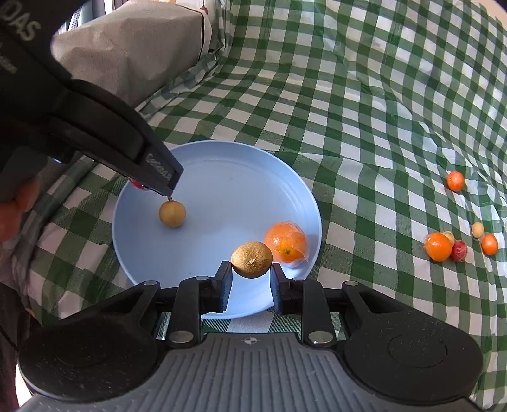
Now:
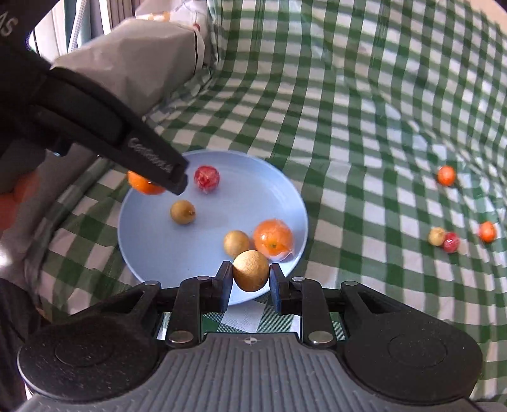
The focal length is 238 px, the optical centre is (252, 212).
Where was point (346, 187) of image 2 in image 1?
[358, 188]
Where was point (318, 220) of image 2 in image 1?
[330, 222]
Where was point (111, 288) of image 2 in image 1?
[105, 291]
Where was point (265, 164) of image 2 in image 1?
[274, 159]
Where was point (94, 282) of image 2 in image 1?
[86, 284]
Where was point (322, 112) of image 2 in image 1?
[332, 106]
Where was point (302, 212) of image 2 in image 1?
[314, 213]
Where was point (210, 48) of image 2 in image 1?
[217, 33]
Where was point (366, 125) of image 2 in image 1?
[377, 123]
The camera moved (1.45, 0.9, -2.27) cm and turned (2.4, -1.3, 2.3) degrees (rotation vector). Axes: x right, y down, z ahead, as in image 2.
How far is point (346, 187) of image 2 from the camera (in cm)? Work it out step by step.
Same point in image 1: (358, 188)
Lens distortion: too large to triangulate
Estimated depth ≈ 31.6 cm
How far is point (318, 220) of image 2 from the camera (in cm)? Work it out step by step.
Same point in image 1: (330, 222)
Lens distortion: small
Without the rotation = (330, 222) rotated by (-2.4, 1.3, -2.3) degrees = (337, 229)
Shift in x = 337 - 318 = 19 px
Pixels from centre = 337 - 252 = 85 px
Depth = (focal length × move right - pixels from centre × move ahead) / shift = (238 × 1.45 - 85 × (-2.27)) / 19 = (345.1 - (-192.95)) / 19 = 538.05 / 19 = 28.3 cm
